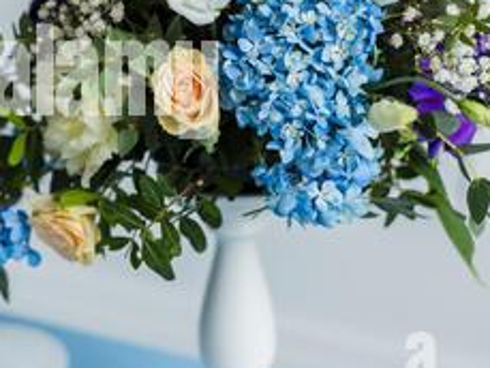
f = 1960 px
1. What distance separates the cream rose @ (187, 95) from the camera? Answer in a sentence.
The distance between the lens and the cream rose @ (187, 95) is 994 millimetres.
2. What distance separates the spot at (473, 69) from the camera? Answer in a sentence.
The distance between the lens and the spot at (473, 69) is 1009 millimetres.
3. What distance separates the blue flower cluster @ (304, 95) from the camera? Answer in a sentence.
The distance between the lens and the blue flower cluster @ (304, 95) is 982 millimetres.
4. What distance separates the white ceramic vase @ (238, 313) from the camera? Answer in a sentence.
The distance between the lens and the white ceramic vase @ (238, 313) is 1165 millimetres.
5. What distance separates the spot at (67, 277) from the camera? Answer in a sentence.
The distance between the lens and the spot at (67, 277) is 1529 millimetres.
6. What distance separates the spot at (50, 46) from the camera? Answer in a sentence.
The distance between the lens and the spot at (50, 46) is 1066 millimetres.
